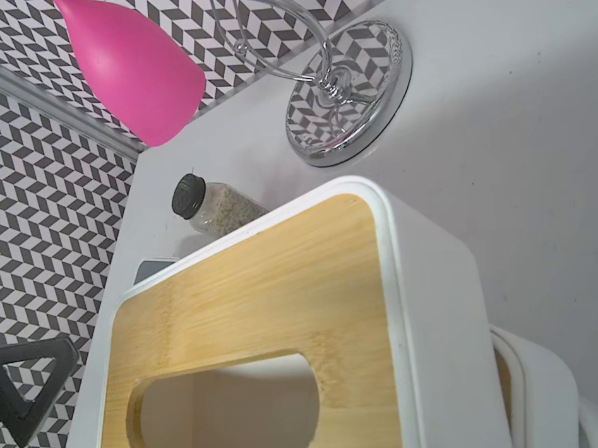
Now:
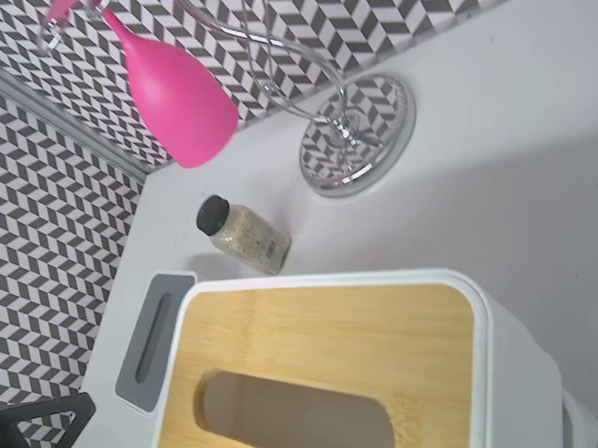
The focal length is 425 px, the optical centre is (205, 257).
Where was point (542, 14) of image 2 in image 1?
out of view
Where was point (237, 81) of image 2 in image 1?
[220, 43]
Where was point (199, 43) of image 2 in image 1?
[174, 3]
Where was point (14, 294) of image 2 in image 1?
[8, 288]
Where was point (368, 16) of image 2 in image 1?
out of view
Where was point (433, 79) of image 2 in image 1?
[431, 18]
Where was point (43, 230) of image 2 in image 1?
[34, 220]
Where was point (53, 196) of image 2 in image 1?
[42, 183]
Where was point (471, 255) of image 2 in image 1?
[476, 225]
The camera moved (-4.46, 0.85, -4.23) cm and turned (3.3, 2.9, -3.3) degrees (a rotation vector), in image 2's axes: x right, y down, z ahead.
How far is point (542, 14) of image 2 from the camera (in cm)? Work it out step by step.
In image 1: out of view, so can't triangulate
Depth ≈ 40.2 cm
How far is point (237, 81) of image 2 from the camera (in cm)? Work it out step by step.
In image 1: (220, 43)
Lens distortion: small, but non-square pixels can throw off triangulation
Depth ≈ 65.3 cm
